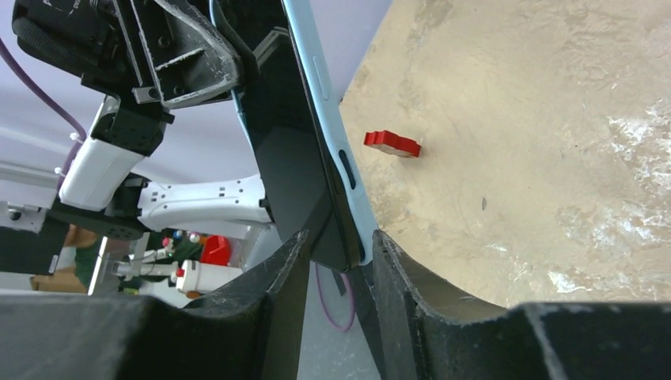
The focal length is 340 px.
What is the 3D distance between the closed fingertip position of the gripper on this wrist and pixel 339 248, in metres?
0.017

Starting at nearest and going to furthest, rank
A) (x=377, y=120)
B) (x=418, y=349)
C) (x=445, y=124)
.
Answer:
(x=418, y=349), (x=445, y=124), (x=377, y=120)

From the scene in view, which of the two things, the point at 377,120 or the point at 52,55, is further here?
the point at 377,120

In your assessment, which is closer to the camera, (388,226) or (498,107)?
(498,107)

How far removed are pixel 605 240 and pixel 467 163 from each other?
168 millimetres

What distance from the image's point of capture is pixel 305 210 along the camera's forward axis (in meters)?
0.179

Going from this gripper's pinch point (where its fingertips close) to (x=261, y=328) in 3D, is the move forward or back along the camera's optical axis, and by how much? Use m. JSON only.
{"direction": "back", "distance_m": 0.087}

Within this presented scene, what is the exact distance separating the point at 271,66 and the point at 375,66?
20.72 inches

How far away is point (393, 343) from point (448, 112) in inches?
16.45

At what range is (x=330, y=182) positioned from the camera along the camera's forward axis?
0.154 metres

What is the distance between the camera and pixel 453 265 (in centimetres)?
39.3

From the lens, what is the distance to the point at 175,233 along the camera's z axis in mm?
1542

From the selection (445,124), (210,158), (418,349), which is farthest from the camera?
(210,158)

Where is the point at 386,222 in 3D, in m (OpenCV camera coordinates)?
(0.067, 0.041, 0.513)

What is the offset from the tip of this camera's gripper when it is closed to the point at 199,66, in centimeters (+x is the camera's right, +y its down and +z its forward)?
(-7.9, -9.9, 4.6)

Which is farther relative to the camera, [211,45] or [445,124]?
[445,124]

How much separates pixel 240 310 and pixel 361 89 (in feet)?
2.139

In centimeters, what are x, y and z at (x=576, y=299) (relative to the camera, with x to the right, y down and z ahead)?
(19.3, 8.6, 28.0)

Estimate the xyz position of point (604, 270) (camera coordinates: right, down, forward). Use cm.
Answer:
(20.7, 6.0, 26.8)

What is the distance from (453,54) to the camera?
470mm

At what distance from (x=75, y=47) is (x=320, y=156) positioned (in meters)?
0.243

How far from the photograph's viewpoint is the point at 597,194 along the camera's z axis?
0.284 m

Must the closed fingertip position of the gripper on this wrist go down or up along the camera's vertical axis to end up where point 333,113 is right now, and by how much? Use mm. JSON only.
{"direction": "up", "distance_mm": 61}

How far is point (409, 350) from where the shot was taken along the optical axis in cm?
6.5

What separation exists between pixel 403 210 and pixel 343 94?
404mm

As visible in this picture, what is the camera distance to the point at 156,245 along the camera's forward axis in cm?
150.7

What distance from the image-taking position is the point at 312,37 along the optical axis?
13.9 centimetres
